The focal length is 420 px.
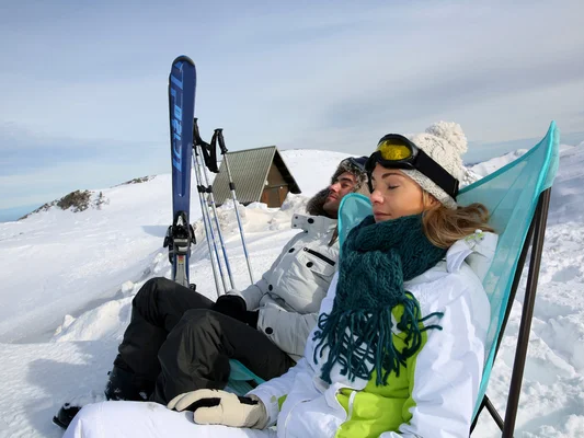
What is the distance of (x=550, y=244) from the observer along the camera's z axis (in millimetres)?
4633

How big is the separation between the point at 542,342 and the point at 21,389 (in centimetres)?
360

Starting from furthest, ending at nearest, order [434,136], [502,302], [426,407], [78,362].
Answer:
[78,362], [434,136], [502,302], [426,407]

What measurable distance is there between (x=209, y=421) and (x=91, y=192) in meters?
26.9

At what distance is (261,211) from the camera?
1275 cm

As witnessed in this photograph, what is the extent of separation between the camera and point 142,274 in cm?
966

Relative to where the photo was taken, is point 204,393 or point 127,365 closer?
point 204,393

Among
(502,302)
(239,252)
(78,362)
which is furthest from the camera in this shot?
(239,252)

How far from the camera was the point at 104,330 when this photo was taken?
5.32 m

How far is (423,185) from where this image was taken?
1.55 meters

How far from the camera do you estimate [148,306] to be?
2.57m

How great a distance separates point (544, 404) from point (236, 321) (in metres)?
1.73

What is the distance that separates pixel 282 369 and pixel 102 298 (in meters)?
7.83

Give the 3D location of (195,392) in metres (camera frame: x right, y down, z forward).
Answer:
(-0.36, 0.64, 1.57)

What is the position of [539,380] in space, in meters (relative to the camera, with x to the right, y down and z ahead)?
(1.50, 0.98, 2.52)

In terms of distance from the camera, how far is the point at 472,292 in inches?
52.6

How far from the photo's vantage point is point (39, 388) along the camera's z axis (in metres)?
3.06

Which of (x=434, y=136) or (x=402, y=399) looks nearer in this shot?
(x=402, y=399)

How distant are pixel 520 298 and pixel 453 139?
7.93 ft

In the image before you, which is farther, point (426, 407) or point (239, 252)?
point (239, 252)

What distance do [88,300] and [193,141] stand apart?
21.0 feet

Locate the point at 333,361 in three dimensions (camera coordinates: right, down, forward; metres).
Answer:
(0.14, 0.49, 1.44)

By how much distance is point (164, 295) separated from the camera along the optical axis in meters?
2.55
